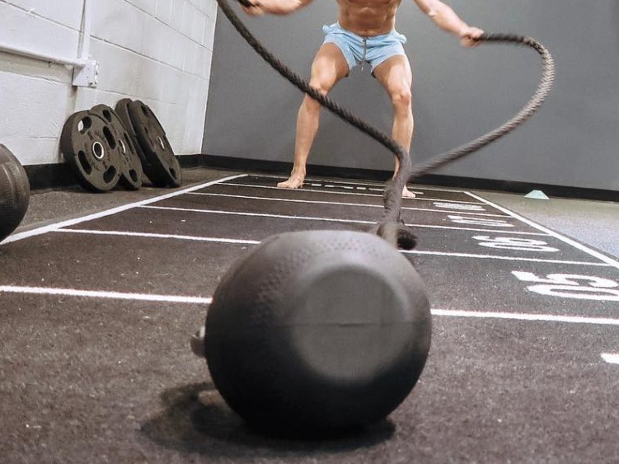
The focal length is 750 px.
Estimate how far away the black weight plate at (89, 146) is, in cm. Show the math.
Opposite edges: (77, 111), (97, 192)
Real size ~ 38.8 cm
Size in the image = sqrt((97 - 77)**2 + (192 - 111)**2) = 83 px
Distance = focal length * real size / size in the image = 750 * 38.8 / 83 = 350.6 cm
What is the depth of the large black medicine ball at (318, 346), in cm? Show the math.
Opposite edges: (204, 333), (432, 333)
Real size ~ 25.7 cm
Size in the image = 432 - 204 = 228 px
Distance = focal length * real size / size in the image = 750 * 25.7 / 228 = 84.5 cm
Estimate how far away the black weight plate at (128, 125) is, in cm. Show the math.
Opposite edges: (128, 97), (141, 163)
Real size ~ 35.8 cm
Size in the image = sqrt((141 - 128)**2 + (163 - 97)**2) = 67 px
Distance = focal length * real size / size in the image = 750 * 35.8 / 67 = 400.7 cm
